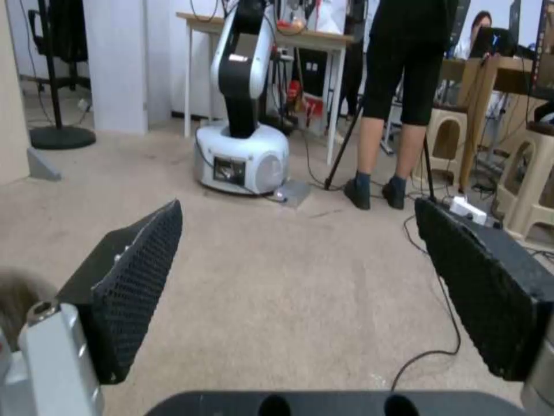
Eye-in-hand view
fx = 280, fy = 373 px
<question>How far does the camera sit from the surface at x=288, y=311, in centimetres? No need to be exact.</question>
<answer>85 cm</answer>
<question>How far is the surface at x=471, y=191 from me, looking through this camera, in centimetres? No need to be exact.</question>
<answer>231 cm</answer>
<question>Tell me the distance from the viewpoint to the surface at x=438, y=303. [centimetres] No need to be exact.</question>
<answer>99 cm</answer>
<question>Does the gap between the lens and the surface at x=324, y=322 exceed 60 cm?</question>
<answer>Yep</answer>
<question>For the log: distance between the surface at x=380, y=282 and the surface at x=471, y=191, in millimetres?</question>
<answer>1791 mm</answer>
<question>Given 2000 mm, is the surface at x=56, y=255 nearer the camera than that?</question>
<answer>Yep</answer>
